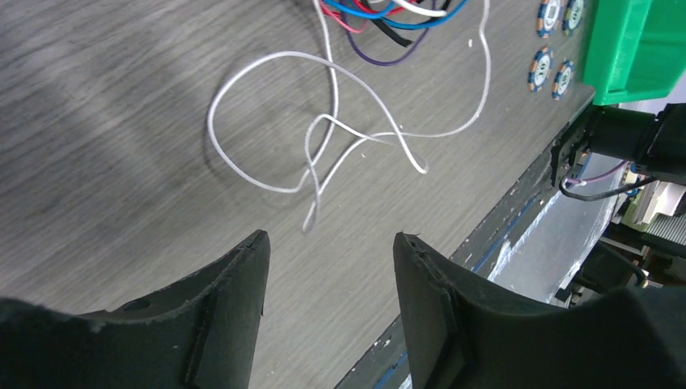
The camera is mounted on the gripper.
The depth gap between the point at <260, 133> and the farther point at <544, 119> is 8.7 inches.
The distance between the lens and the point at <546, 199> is 18.8 inches.
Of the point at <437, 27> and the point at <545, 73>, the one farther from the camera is the point at <545, 73>.
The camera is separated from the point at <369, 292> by 10.7 inches.
